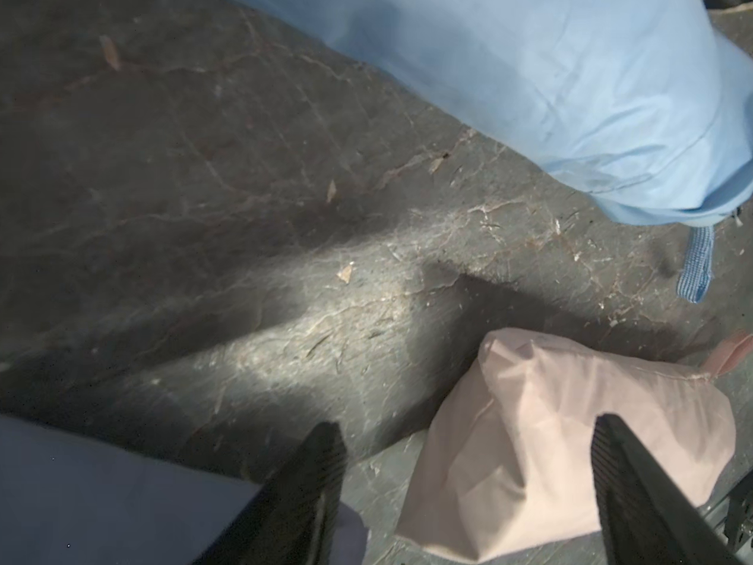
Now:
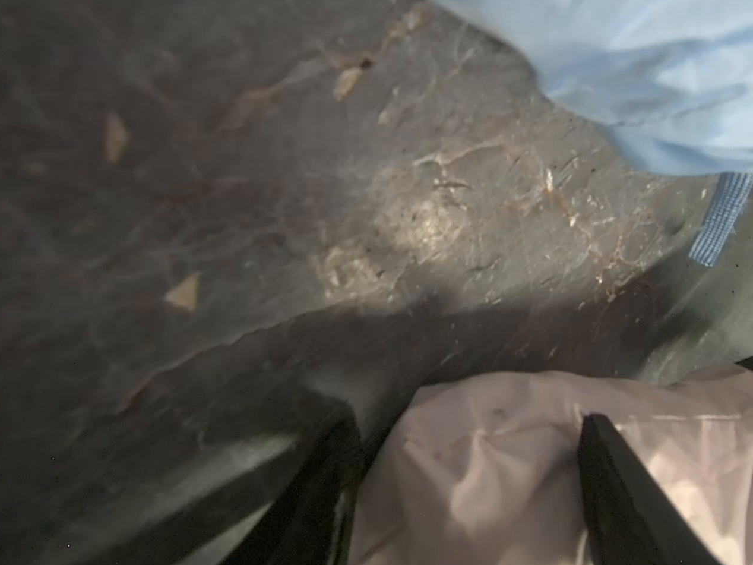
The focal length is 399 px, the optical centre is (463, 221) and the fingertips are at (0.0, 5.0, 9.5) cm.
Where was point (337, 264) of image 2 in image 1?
[422, 267]
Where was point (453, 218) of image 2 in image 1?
[491, 246]
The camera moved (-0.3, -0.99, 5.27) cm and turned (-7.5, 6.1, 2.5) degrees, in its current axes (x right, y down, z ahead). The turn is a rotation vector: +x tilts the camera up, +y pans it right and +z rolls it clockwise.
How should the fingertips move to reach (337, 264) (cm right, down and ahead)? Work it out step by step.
Same point in image 1: (422, 267)
Lens distortion: small
Without the rotation = (422, 267) rotated by (7.5, -6.1, -2.5) degrees = (380, 218)
Shift in y = 218 - 264 = -46 px
Pixels from centre = 218 - 221 = -3 px
Depth = (focal length × move down - pixels from centre × move ahead) / shift = (399 × (-0.99) - (-3) × 5.27) / (-46) = (-395.01 - (-15.81)) / (-46) = -379.2 / (-46) = 8.2 cm
Right of the camera = (x - centre x) × depth / focal length = (337 - 463) × 8.2 / 399 = -2.6 cm
Down from the camera = (y - centre y) × depth / focal length = (264 - 221) × 8.2 / 399 = 0.9 cm
Offset = (right, down, depth) - fingertips = (-2.6, 0.9, 8.2) - (0.0, 5.0, 9.5) = (-2.6, -4.1, -1.3) cm
Between the fingers? no
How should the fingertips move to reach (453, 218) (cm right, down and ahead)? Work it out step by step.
Same point in image 1: (491, 246)
Lens distortion: small
Without the rotation = (491, 246) rotated by (7.5, -6.1, -2.5) degrees = (448, 193)
Shift in y = 193 - 218 = -25 px
Pixels from centre = 193 - 221 = -28 px
Depth = (focal length × move down - pixels from centre × move ahead) / shift = (399 × (-0.99) - (-28) × 5.27) / (-25) = (-395.01 - (-147.56)) / (-25) = -247.45 / (-25) = 9.9 cm
Right of the camera = (x - centre x) × depth / focal length = (453 - 463) × 9.9 / 399 = -0.2 cm
Down from the camera = (y - centre y) × depth / focal length = (218 - 221) × 9.9 / 399 = -0.1 cm
Offset = (right, down, depth) - fingertips = (-0.2, -0.1, 9.9) - (0.0, 5.0, 9.5) = (-0.2, -5.1, 0.4) cm
Between the fingers? no
